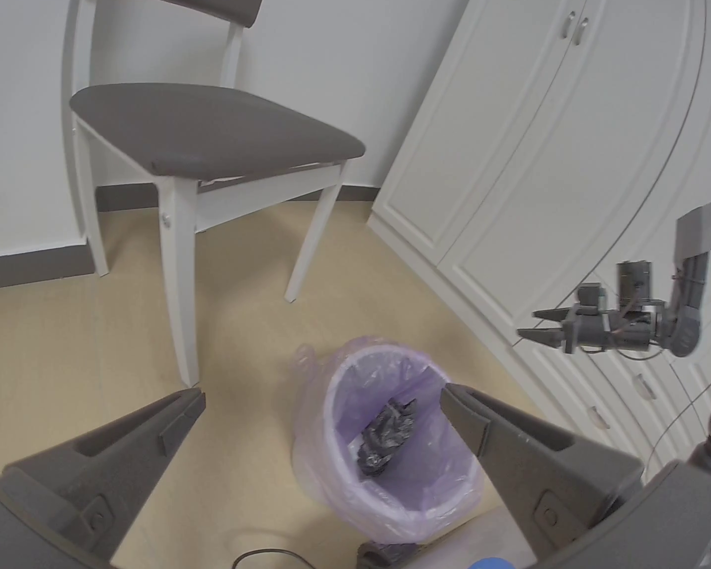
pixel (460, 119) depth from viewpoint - 0.77m
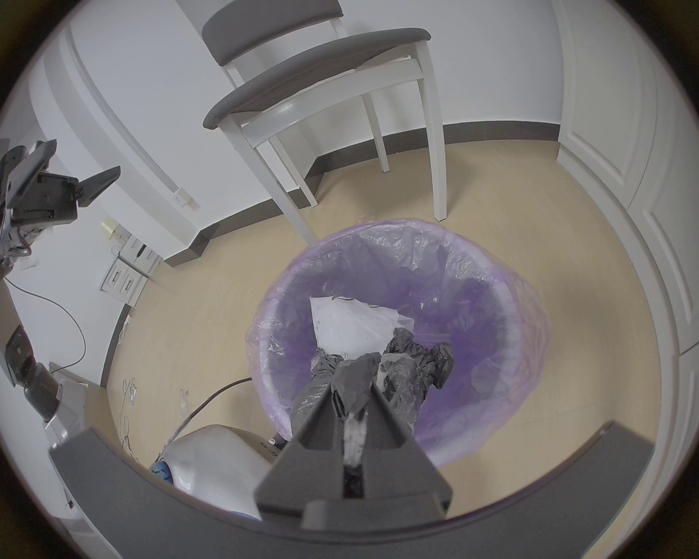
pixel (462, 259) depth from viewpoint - 0.15m
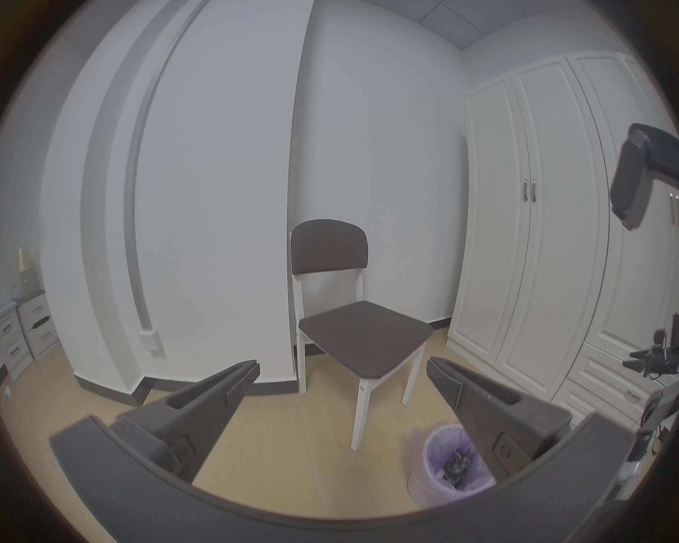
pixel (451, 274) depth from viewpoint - 1.30m
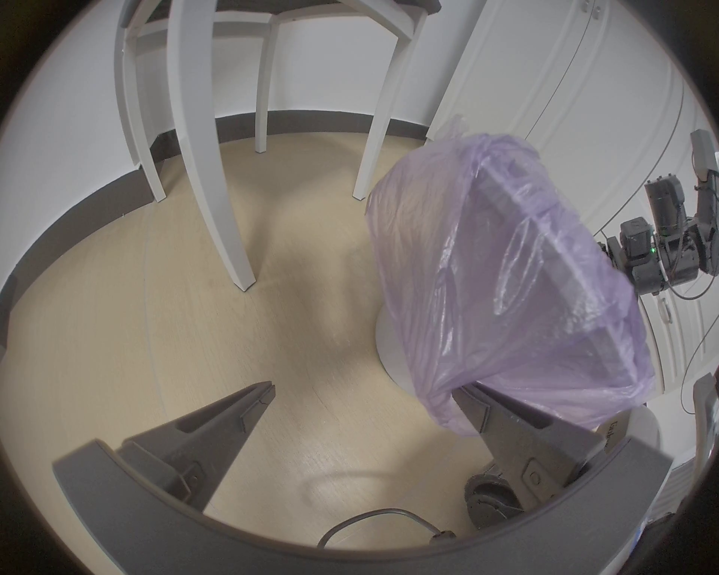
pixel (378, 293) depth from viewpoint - 0.32m
